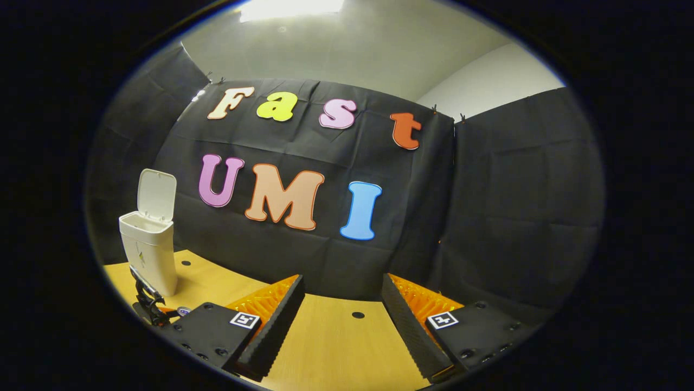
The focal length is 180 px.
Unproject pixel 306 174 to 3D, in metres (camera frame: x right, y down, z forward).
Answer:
(-0.176, -0.209, 0.828)

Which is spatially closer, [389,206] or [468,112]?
[389,206]

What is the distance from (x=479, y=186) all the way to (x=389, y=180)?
19.55 inches

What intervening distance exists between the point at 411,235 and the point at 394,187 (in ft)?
0.977

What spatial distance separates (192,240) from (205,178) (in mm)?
419

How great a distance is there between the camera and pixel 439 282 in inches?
31.72

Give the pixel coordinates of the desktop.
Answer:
(336, 353)

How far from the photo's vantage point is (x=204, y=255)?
0.765 metres

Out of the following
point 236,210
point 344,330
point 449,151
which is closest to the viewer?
point 344,330

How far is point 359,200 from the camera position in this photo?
0.845 meters

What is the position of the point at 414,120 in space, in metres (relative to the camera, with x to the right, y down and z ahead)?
(0.438, -0.641, 0.911)

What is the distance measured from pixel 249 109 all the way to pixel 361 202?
95.1 cm

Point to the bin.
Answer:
[149, 246]

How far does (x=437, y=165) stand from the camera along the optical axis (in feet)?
2.963

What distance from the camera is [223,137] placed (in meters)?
0.795

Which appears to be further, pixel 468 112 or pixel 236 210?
pixel 468 112

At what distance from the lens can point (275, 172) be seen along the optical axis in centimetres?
81.6

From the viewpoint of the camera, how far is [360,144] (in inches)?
33.90

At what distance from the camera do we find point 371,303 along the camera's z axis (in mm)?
836
